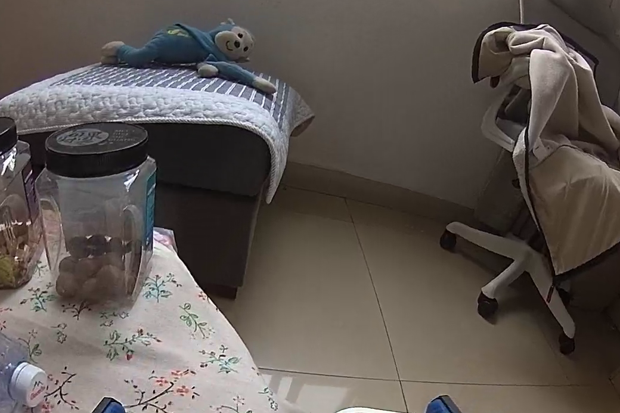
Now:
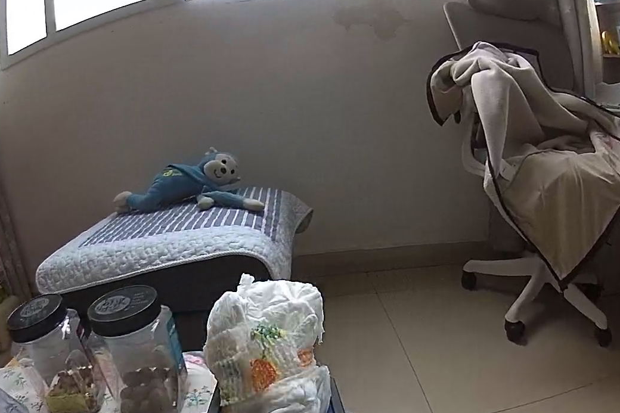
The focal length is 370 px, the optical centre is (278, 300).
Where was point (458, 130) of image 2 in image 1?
[489, 94]
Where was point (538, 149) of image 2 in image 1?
[572, 144]
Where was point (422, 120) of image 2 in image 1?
[453, 71]
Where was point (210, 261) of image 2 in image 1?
[206, 127]
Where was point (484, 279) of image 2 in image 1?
[464, 245]
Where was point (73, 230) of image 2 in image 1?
[45, 75]
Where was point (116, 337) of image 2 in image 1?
[77, 178]
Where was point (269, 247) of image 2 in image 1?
[276, 131]
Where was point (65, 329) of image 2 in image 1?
[8, 164]
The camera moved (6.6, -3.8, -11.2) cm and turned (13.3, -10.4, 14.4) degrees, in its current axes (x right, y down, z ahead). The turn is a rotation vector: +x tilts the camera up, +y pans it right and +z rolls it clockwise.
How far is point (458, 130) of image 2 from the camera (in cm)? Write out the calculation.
In image 1: (489, 94)
Lens distortion: too large to triangulate
Depth ≈ 109.3 cm
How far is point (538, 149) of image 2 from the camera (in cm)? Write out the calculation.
In image 1: (572, 144)
Lens distortion: too large to triangulate
Depth ≈ 67.1 cm
